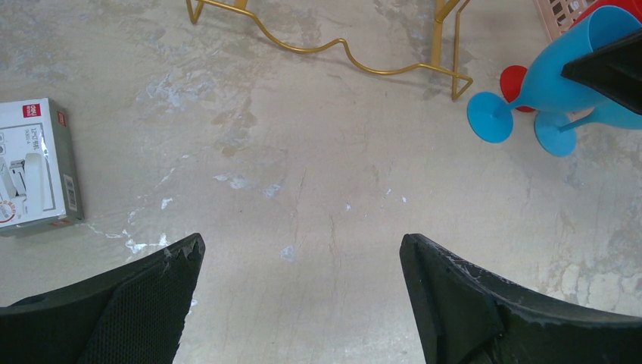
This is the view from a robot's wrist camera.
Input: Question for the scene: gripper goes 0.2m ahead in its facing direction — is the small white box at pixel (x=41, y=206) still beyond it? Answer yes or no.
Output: no
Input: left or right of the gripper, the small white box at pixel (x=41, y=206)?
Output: left
